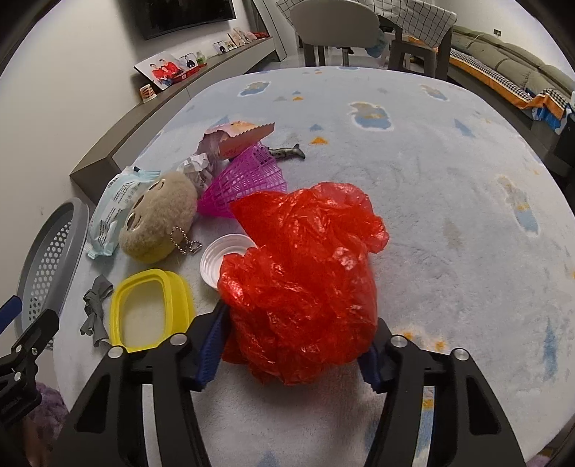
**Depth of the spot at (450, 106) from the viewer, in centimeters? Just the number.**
26.8

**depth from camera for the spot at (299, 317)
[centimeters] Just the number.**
7.4

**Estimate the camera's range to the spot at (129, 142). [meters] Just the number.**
0.561

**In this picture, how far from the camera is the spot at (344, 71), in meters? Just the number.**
0.382

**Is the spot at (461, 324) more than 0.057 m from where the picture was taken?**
yep

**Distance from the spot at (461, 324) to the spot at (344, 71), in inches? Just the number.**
19.6

